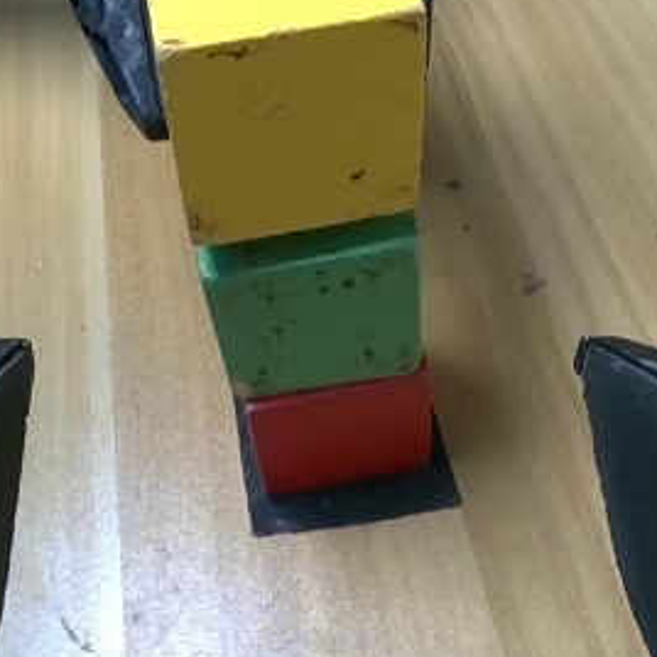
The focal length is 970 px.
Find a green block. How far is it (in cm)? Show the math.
Location: (317, 307)
Edge pixels: (215, 326), (421, 292)
Span in the image = √((421 - 215)² + (326 - 292)²) = 209 px
Real span ≈ 3.9 cm
Distance = focal length · real span / span in the image = 970 · 3.9 / 209 = 18.1 cm
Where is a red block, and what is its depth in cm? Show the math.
Location: (341, 432)
Edge pixels: (257, 450), (432, 416)
Span in the image = √((432 - 257)² + (450 - 416)²) = 178 px
Real span ≈ 3.9 cm
Distance = focal length · real span / span in the image = 970 · 3.9 / 178 = 21.3 cm
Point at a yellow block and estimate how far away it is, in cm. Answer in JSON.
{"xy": [290, 82], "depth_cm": 14.5}
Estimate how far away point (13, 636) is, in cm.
21.8
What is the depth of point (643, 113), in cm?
28.8
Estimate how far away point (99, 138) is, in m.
0.320
